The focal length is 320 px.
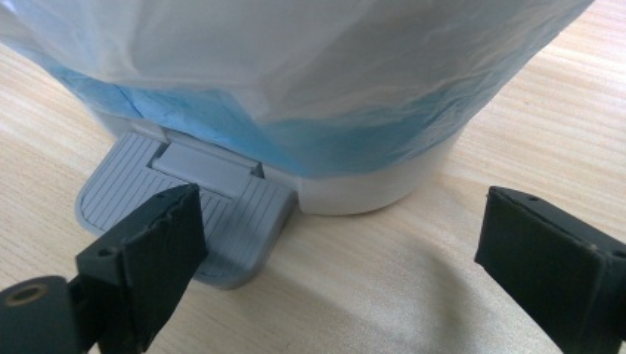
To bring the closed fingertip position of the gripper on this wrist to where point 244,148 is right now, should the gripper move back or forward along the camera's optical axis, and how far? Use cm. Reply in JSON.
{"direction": "back", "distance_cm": 1.9}

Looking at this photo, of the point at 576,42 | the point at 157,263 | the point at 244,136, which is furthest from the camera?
the point at 576,42

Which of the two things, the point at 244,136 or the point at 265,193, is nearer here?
the point at 244,136

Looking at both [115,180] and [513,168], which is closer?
[115,180]

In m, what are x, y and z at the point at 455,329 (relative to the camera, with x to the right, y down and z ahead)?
(0.046, 0.049, 0.102)

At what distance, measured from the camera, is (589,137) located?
0.150 m

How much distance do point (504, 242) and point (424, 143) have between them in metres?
0.032

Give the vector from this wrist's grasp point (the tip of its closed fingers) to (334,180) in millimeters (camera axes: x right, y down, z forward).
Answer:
(-2, -5, -16)

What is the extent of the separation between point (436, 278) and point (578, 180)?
0.270 feet

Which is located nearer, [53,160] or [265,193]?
[265,193]

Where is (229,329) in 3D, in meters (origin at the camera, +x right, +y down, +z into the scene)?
(-0.026, 0.048, 0.100)

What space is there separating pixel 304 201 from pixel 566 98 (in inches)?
6.00

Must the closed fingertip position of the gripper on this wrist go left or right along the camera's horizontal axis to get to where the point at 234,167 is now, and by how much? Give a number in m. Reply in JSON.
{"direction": "left", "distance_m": 0.036}

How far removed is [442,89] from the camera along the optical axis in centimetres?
6.3

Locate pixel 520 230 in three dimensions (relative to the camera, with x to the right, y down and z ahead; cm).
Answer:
(5.0, 1.3, 7.6)

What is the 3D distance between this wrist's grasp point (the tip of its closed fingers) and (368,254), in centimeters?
2.4

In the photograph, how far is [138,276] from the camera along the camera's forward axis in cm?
5.9

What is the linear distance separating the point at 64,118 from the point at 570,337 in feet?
0.636

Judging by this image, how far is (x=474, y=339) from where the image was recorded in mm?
100

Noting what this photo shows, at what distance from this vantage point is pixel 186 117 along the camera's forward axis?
92mm

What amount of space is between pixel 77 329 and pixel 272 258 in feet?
0.220

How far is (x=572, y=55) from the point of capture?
185 mm

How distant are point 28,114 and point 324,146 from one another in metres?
0.152

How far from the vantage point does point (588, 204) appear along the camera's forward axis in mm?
130

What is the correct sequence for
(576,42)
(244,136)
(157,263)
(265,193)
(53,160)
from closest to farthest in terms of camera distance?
(157,263), (244,136), (265,193), (53,160), (576,42)

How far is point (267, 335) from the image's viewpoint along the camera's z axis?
99mm

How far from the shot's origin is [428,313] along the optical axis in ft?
0.342
